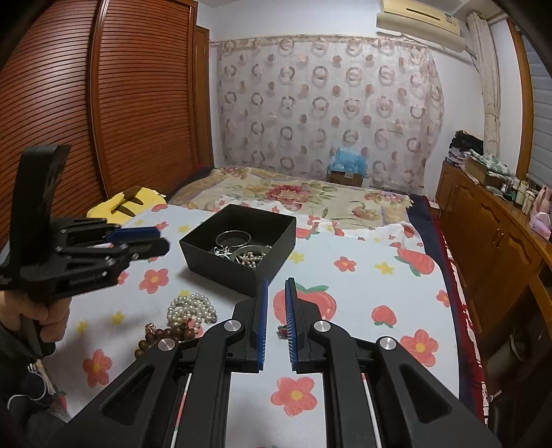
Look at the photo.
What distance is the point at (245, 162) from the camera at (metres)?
2.3 m.
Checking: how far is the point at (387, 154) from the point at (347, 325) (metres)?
2.0 m.
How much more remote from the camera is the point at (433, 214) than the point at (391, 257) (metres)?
0.7 m.
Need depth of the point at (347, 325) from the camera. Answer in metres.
0.2 m.
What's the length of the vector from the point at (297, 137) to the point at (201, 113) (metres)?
1.0 m.
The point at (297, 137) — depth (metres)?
2.0 m.
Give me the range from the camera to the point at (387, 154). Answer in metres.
1.7 m.
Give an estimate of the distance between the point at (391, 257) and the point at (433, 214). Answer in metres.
1.0 m.
